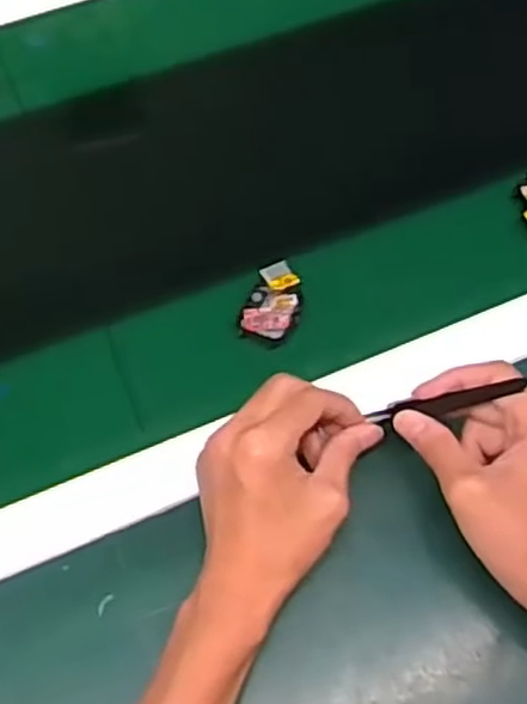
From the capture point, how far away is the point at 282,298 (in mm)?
556

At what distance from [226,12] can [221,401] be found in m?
0.391

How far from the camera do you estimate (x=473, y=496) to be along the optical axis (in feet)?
1.435

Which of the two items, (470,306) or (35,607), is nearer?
(35,607)

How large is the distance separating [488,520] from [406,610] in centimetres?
8.1

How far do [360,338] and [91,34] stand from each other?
14.74 inches

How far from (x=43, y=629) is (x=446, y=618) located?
225 mm

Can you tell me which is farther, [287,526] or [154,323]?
[154,323]

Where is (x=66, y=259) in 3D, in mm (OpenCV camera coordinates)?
(-221, -104, 956)

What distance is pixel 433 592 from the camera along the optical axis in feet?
1.582

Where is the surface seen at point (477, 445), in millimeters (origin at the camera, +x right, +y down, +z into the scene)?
(124, 54, 481)

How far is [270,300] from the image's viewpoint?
0.557 m

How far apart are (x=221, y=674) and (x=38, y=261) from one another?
0.633m

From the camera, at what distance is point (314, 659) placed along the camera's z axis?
465mm

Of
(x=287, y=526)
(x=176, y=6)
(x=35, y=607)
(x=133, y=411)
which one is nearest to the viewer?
(x=287, y=526)

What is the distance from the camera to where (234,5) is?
74.4 centimetres

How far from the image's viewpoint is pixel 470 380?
46.2 centimetres

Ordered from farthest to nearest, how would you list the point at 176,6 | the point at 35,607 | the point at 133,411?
the point at 176,6
the point at 133,411
the point at 35,607

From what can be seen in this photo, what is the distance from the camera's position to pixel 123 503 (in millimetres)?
552

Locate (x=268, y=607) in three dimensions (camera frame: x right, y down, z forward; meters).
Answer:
(0.003, 0.132, 0.435)

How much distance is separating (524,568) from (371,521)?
99 millimetres

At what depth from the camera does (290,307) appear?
1.814ft

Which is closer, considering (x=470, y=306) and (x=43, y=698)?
(x=43, y=698)
